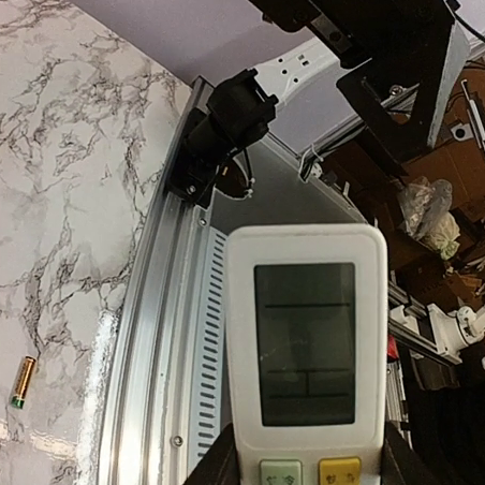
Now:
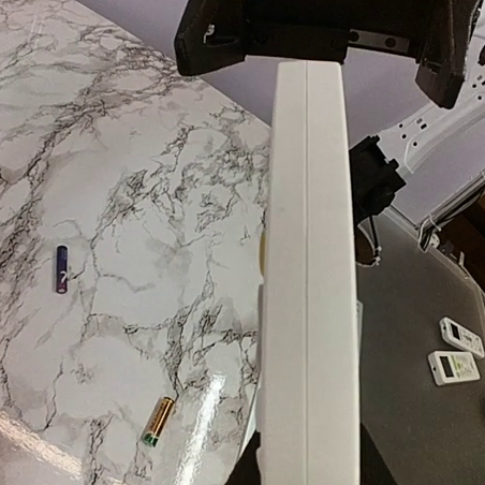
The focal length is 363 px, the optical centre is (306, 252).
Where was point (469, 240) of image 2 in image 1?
[362, 168]
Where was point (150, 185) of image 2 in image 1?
[8, 129]
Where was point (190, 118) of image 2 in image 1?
[58, 51]
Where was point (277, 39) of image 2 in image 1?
moved
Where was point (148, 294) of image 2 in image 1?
[4, 249]
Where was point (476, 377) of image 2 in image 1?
hidden
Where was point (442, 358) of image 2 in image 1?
hidden
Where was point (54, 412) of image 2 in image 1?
out of view
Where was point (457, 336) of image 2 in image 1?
hidden
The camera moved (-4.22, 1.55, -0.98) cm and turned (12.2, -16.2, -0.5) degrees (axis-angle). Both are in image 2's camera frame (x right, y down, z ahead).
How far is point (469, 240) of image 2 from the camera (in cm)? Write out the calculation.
Match in image 1: (362, 168)
Lens distortion: too large to triangulate
Depth ≈ 211.4 cm
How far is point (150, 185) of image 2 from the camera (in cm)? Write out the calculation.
Match in image 1: (8, 129)
Lens distortion: too large to triangulate
Depth ≈ 38.8 cm
